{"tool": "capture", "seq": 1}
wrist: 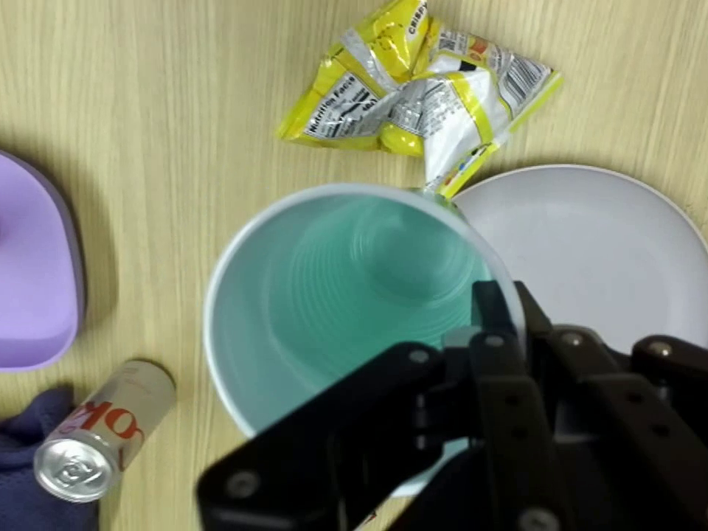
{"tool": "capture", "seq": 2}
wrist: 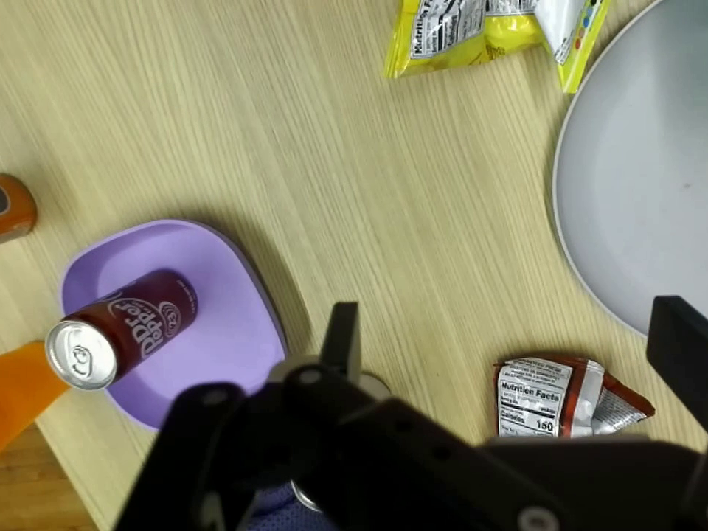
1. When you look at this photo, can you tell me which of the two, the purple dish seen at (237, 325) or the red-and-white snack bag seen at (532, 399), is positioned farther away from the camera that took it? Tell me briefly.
It would be the purple dish.
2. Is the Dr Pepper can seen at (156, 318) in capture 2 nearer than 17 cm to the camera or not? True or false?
False
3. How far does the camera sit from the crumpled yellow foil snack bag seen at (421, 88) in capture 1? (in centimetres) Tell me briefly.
I'd estimate 32.5 cm.
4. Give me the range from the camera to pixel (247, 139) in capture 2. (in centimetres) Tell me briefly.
41.9 cm from the camera.
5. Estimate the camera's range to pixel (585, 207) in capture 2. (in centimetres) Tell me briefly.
Somewhere near 36.7 cm.
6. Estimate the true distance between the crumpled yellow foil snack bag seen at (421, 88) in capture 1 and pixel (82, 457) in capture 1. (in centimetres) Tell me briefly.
About 33.7 cm.
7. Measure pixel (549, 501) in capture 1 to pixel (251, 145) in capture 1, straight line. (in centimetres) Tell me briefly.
It comes to 36.4 cm.
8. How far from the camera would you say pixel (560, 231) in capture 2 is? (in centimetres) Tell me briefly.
Close to 36.8 cm.
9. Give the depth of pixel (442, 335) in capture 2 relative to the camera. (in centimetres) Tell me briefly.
Somewhere near 42.7 cm.
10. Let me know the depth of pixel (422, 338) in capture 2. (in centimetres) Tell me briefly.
About 43.3 cm.
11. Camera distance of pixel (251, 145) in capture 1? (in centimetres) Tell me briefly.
Somewhere near 40.1 cm.
